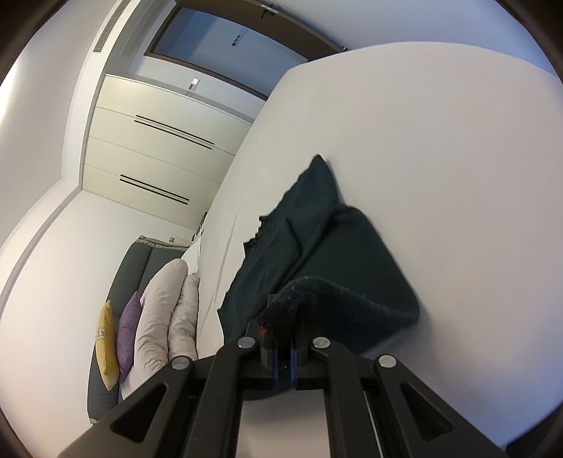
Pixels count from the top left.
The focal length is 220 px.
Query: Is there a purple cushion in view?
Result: Yes, a purple cushion is at the left, among the other cushions.
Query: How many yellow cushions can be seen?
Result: There is one yellow cushion.
Query: Distance of point (x=254, y=347) from the lens? [millimeters] Tell me briefly.
Result: 80 millimeters from the camera.
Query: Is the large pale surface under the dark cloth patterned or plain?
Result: It is plain, with no visible pattern.
